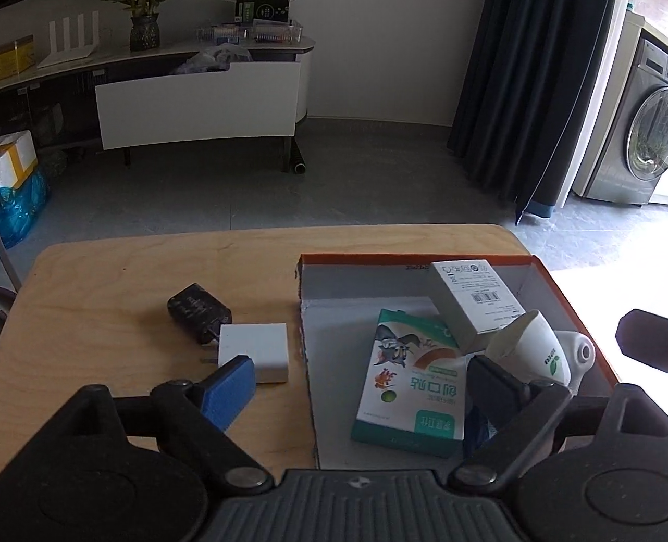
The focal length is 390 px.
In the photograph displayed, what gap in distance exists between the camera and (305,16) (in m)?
1.173

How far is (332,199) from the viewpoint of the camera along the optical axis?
1.154m

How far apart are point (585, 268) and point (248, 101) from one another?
112.5 centimetres

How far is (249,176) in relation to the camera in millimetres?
1212

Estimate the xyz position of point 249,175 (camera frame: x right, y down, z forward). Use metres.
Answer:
(-0.277, -0.308, 1.217)

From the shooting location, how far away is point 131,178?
1.152m

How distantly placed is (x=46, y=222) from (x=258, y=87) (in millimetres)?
759

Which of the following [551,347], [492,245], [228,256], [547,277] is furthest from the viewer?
[492,245]

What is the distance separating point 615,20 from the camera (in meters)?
0.764

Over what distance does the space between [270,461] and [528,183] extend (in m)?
1.125

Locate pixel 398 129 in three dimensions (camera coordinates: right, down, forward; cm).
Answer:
(26.5, -59.9, 154.7)

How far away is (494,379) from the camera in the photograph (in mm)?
115

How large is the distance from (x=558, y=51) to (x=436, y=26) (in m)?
0.555

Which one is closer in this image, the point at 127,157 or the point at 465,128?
the point at 127,157

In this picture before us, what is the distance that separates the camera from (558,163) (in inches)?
40.77

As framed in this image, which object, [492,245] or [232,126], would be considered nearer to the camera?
[492,245]

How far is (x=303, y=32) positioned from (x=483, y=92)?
70.1 centimetres

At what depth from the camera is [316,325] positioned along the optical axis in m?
0.300

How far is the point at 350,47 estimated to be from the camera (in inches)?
50.73

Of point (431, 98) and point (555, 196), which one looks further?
point (431, 98)

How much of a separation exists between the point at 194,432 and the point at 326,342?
217 mm

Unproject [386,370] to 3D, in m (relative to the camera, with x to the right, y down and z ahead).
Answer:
(0.033, 0.063, 0.238)

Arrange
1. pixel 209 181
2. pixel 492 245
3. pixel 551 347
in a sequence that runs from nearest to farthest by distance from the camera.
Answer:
pixel 551 347
pixel 492 245
pixel 209 181
